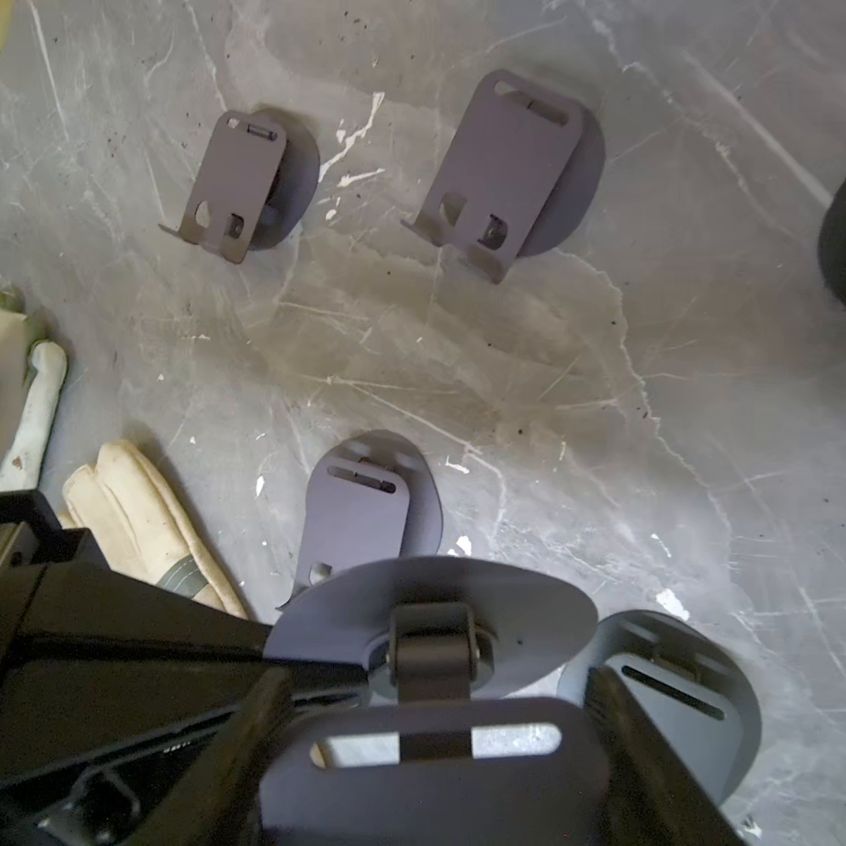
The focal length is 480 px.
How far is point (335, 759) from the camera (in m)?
0.07
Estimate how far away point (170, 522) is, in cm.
30.6
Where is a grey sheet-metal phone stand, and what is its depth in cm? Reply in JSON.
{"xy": [517, 180], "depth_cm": 23.4}
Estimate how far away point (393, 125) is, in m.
0.28
